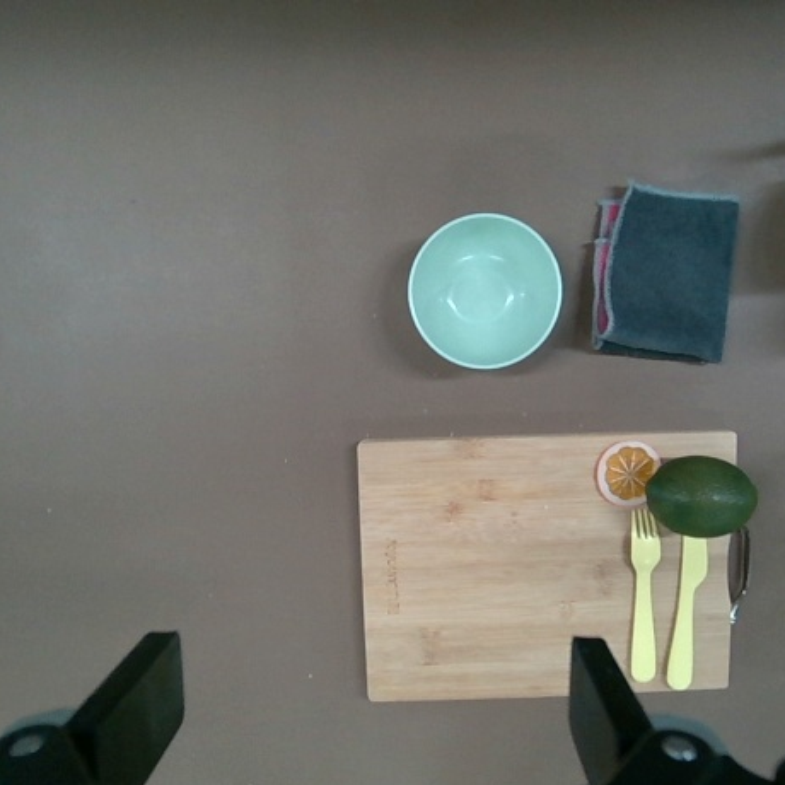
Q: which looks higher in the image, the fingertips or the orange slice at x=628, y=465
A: The orange slice at x=628, y=465.
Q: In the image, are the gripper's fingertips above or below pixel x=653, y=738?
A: Above.
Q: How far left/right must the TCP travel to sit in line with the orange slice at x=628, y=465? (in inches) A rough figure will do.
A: Right: 7 in.
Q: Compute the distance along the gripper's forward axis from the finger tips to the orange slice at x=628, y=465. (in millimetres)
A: 399 mm.
